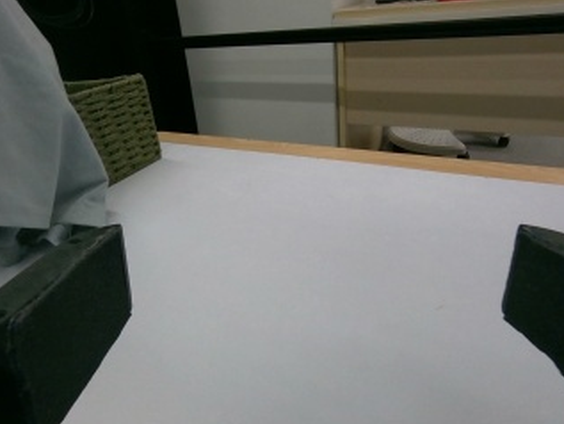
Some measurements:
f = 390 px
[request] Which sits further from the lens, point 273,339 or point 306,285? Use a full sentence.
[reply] Of point 306,285 and point 273,339, the one with the larger depth is point 306,285.
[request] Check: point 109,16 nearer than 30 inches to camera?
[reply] nope
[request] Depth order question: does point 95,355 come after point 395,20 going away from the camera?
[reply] nope
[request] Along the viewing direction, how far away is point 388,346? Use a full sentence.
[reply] Looking through the camera, point 388,346 is about 9.2 inches away.
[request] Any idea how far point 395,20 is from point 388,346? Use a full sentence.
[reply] Between point 395,20 and point 388,346, the distance is 52.7 inches.
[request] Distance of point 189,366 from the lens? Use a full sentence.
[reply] Looking through the camera, point 189,366 is about 9.2 inches away.
